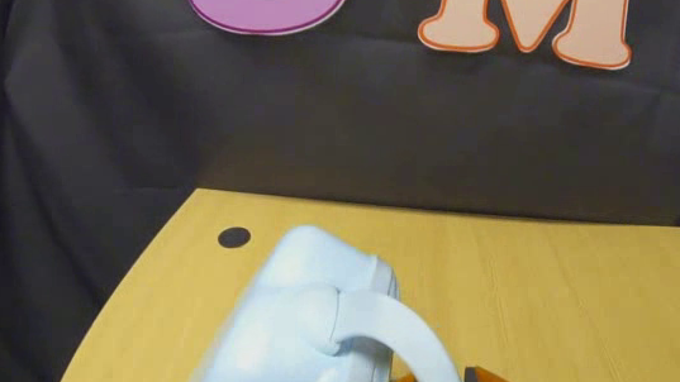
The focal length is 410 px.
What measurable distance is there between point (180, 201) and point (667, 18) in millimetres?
948

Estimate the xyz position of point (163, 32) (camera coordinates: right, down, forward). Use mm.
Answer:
(-300, -280, 564)

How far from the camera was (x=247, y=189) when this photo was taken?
2.406ft

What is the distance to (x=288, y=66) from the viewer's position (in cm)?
57.8

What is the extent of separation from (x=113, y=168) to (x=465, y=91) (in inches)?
26.65

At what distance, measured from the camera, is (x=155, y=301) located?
19.71 inches

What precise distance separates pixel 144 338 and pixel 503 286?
19.47 inches

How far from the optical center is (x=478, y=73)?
21.43 inches

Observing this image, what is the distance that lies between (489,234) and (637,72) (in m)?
0.40

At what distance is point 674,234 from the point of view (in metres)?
0.59

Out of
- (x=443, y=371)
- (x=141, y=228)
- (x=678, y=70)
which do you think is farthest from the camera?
(x=141, y=228)

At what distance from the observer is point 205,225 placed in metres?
0.65

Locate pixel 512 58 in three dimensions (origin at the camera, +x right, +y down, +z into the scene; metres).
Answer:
(0.239, -0.224, 0.522)

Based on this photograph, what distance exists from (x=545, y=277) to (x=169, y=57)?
2.319 ft

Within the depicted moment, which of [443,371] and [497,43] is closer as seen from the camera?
[443,371]

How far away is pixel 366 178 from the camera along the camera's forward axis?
68.4 cm

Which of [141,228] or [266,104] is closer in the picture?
[266,104]

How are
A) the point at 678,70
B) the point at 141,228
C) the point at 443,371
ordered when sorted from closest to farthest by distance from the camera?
the point at 443,371 → the point at 678,70 → the point at 141,228

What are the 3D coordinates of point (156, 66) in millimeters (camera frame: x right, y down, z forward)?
(-320, -228, 601)

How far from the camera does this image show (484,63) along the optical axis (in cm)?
53.4

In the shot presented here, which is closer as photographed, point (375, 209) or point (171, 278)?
point (171, 278)

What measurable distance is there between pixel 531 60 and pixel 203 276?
0.59 m

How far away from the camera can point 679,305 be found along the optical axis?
0.43 m
